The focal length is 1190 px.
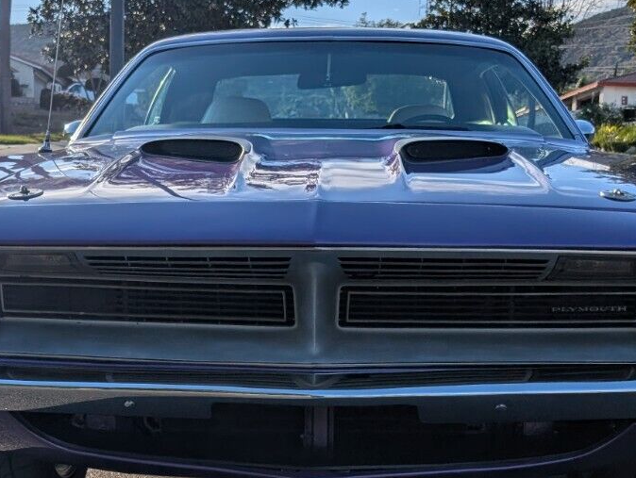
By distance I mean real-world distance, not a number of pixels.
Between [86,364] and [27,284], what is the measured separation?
28cm

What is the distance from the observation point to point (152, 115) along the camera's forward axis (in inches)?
173

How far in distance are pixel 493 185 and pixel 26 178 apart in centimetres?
120

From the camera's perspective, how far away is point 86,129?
4.30 m

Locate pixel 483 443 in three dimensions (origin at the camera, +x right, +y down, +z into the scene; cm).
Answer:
(38, 47, 273)

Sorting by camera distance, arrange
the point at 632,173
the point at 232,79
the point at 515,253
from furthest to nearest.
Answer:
the point at 232,79 > the point at 632,173 > the point at 515,253

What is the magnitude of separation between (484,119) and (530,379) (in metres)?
1.83

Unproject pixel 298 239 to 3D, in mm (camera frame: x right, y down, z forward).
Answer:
(-40, 3, 2469)

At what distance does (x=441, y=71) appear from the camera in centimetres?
439

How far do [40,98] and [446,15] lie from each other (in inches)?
1081

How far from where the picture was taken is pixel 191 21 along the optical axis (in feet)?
85.3

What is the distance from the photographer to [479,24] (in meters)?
39.2

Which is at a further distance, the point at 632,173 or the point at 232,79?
the point at 232,79

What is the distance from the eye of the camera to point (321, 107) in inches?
166

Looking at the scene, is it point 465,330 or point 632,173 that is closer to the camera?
point 465,330

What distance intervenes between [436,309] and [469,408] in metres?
0.27

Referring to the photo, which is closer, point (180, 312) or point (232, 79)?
point (180, 312)

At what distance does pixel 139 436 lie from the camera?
110 inches

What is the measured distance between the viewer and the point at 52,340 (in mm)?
2711

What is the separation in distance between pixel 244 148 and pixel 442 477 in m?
1.17

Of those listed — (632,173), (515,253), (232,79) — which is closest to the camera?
(515,253)

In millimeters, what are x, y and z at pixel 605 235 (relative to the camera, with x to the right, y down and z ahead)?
(616, -7, 2562)

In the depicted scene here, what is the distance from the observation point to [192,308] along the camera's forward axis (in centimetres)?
270
